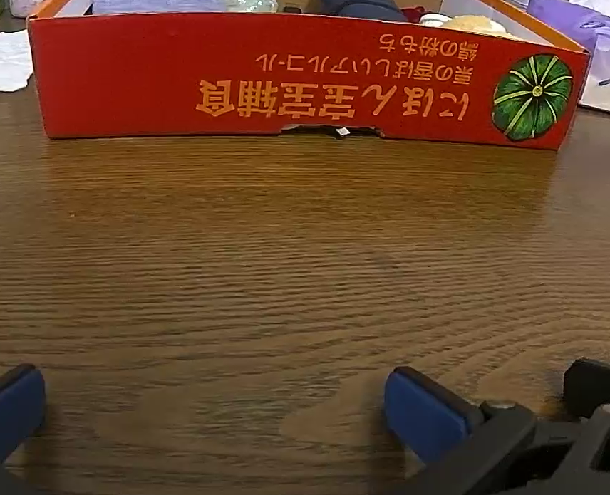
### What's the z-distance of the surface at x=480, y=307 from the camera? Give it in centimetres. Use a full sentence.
Looking through the camera, the surface at x=480, y=307 is about 19.9 cm away.

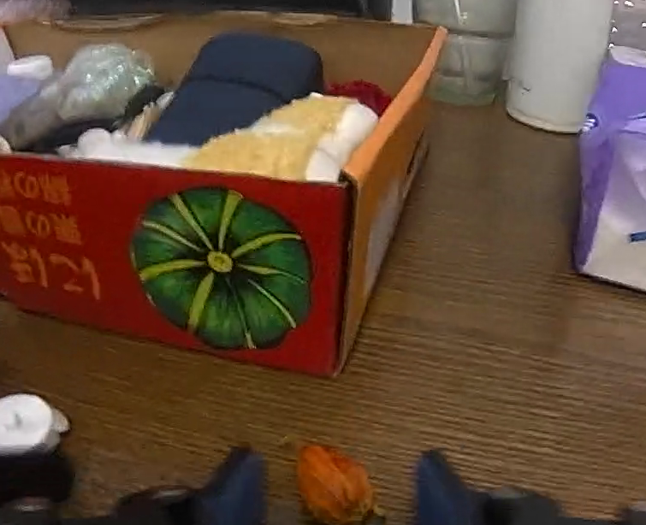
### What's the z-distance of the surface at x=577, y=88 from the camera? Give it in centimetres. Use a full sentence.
Looking through the camera, the surface at x=577, y=88 is about 39.3 cm away.

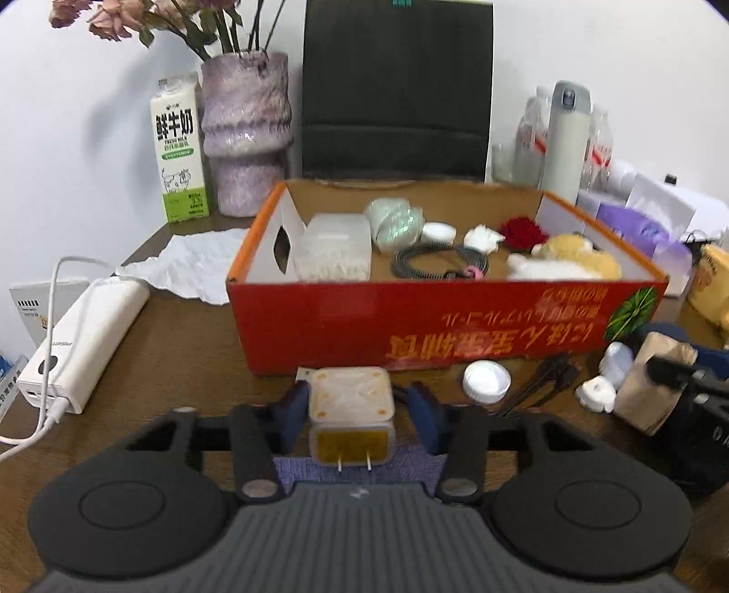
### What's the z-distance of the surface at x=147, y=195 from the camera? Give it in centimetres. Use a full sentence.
Looking through the camera, the surface at x=147, y=195 is about 53.8 cm away.

